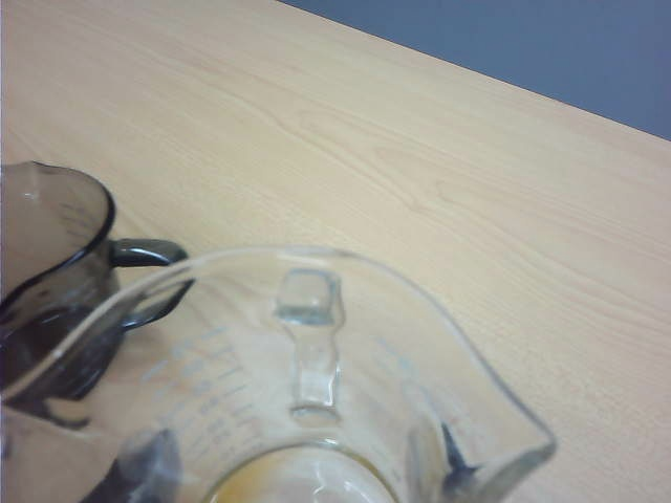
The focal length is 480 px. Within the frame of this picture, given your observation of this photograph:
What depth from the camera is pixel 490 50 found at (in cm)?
43.0

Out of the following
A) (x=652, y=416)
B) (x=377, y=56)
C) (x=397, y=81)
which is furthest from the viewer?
(x=377, y=56)

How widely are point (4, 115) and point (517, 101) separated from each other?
376 mm

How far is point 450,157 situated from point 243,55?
207mm

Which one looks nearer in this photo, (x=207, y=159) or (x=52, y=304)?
(x=52, y=304)

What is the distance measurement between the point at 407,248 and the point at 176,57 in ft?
0.888

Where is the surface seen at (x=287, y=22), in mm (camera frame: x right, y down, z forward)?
(-55, -231, 487)

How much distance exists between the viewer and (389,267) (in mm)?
231

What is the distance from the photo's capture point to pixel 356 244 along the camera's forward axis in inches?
9.50

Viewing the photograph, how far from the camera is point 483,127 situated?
36.0cm

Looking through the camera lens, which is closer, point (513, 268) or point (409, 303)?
point (409, 303)

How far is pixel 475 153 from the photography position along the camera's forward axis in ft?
1.078

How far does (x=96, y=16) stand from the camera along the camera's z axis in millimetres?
436

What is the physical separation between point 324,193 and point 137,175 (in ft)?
0.337

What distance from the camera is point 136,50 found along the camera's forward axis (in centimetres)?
38.8

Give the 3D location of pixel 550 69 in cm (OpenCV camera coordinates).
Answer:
(17.9, -15.4, 40.9)

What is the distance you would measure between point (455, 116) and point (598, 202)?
0.124 metres

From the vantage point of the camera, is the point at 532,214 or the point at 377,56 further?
the point at 377,56

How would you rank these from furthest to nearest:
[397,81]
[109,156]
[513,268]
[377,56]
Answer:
[377,56], [397,81], [109,156], [513,268]

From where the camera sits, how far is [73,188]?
0.508 ft

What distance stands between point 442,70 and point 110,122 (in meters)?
0.289

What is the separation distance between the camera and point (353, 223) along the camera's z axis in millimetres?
254

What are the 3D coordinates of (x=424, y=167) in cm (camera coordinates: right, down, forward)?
(5.3, -5.3, 30.7)
